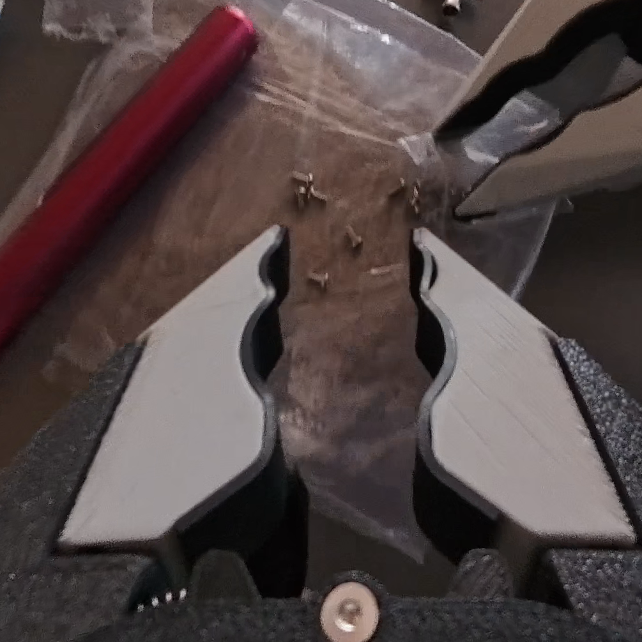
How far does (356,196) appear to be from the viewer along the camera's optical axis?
186mm

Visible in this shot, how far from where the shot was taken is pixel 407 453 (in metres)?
0.167

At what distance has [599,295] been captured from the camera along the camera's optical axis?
0.612 ft

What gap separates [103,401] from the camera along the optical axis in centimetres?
8.5

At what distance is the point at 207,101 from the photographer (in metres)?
0.180

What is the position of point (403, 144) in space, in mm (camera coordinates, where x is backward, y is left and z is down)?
(-193, -33, -70)

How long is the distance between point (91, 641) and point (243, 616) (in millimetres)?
14

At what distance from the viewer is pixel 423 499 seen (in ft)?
0.260

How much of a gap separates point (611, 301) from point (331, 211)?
11.1 centimetres

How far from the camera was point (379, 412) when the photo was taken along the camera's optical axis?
169 millimetres

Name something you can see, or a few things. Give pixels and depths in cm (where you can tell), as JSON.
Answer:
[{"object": "small bag", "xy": [500, 126]}, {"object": "large bag", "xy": [341, 40], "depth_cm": 20.2}, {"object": "loose screws", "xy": [308, 190], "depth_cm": 18.3}]

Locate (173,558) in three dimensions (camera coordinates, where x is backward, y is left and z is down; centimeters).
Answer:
(-6.7, 1.8, 2.9)

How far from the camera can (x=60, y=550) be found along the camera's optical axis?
2.59 inches
